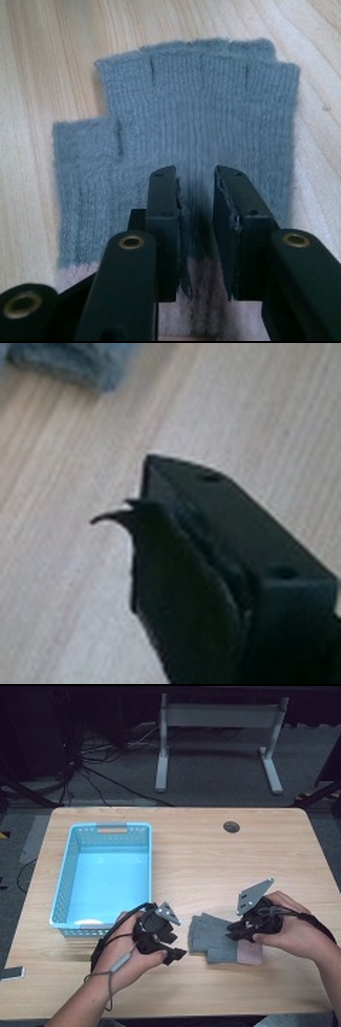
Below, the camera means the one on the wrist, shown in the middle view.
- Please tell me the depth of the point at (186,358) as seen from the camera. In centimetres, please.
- 20.7 centimetres.
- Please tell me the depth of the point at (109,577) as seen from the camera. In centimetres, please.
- 18.1 centimetres.
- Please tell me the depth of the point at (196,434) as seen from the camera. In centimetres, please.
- 20.2 centimetres.
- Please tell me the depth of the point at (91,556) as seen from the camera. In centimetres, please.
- 18.1 centimetres.
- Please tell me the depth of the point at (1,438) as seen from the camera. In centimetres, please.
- 17.9 centimetres.
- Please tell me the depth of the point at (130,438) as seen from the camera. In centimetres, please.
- 19.4 centimetres.
